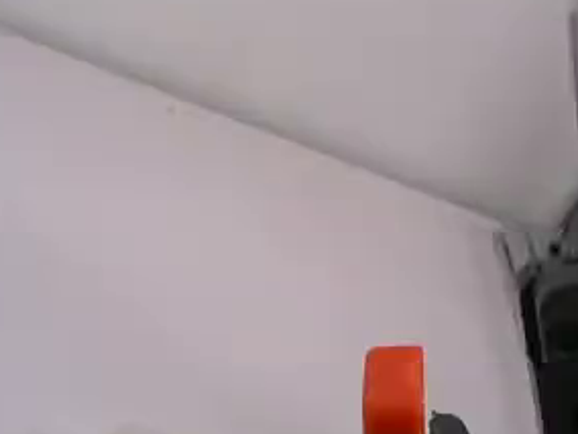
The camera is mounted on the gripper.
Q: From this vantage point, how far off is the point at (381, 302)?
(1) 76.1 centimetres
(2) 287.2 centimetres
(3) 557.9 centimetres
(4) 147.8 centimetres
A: (1)
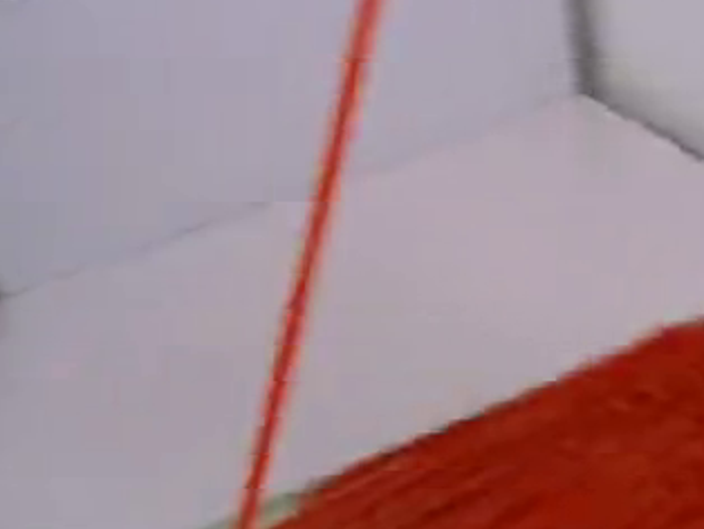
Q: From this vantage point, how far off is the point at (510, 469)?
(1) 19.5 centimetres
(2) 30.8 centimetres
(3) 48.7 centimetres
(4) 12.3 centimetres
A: (3)
